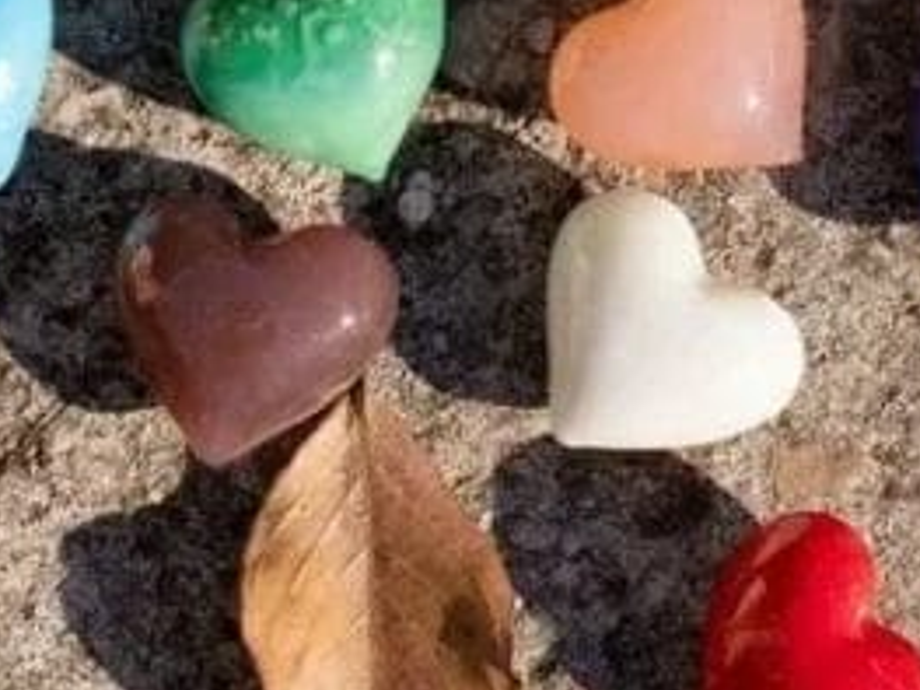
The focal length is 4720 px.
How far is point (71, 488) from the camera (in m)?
0.36
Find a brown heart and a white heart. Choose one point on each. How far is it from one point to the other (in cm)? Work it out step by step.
Brown heart: pixel (250, 320), depth ≈ 34.3 cm
White heart: pixel (659, 334), depth ≈ 34.6 cm
Offset in the image plane ≈ 3.0 cm
Depth offset = 34.6 − 34.3 = 0.3 cm
Straight-line distance = √(offset in the image plane² + depth offset²) = √(3.0² + 0.3²) = 3.0 cm
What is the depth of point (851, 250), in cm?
36.0
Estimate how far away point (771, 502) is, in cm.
36.1
